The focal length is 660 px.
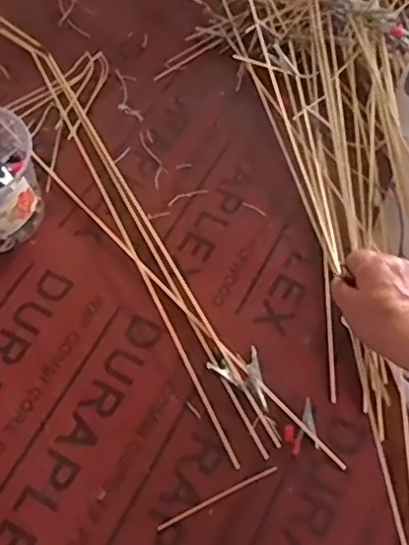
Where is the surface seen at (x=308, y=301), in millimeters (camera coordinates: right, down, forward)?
(102, 26, 634)

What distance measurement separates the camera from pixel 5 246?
675 millimetres

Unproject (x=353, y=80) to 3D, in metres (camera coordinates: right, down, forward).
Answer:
(0.170, -0.220, 0.723)

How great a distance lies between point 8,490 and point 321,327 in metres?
0.30

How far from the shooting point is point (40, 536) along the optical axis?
1.820ft

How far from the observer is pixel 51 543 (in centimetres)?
55.2

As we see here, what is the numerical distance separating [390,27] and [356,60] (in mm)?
53

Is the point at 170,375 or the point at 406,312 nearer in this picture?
the point at 406,312

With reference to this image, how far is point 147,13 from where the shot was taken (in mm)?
871

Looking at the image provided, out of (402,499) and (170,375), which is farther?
(170,375)

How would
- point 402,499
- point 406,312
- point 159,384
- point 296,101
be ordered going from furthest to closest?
1. point 296,101
2. point 159,384
3. point 402,499
4. point 406,312

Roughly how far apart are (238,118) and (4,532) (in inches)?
18.41

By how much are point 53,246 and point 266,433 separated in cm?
28.0

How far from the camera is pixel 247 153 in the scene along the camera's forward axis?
71.3 centimetres

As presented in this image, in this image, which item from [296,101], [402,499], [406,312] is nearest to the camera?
[406,312]

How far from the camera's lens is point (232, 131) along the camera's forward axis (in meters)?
0.73

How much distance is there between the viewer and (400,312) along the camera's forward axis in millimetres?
497

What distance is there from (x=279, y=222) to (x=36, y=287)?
25.0cm

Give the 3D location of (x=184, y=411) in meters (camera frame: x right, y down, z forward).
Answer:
(-0.016, 0.121, 0.595)

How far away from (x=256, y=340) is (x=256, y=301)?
0.04 meters

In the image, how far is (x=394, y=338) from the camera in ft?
1.63

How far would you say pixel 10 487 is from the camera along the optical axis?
1.887ft
